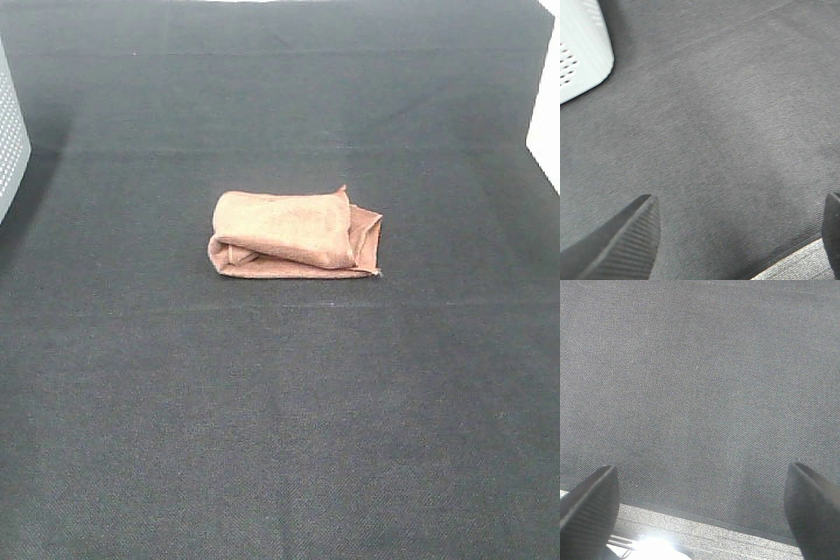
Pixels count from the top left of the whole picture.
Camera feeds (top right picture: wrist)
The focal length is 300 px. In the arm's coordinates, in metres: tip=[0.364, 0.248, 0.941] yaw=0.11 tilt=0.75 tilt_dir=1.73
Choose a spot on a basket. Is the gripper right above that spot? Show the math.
Basket: at (571, 56)
Spot straight below the gripper: (744, 242)
Gap right in the image ≈ -0.189 m
Gap up in the image ≈ 0.190 m
Image right, in the arm's axes = (cos(yaw), sin(yaw)) = (cos(0.11), sin(0.11)) = (0.994, 0.110)
Image up, in the arm's axes = (-sin(yaw), cos(yaw)) = (-0.110, 0.994)
Move = gap right · image right + gap up · image up = -0.189 · (0.994, 0.110) + 0.190 · (-0.110, 0.994) = (-0.209, 0.168) m
Goal = tip + move = (0.364, 0.248) + (-0.209, 0.168) = (0.155, 0.416) m
Length of the move = √((-0.209)² + 0.168²) = 0.268 m
Lined up (within 0.02 m)? 0.268 ≥ 0.02, so no
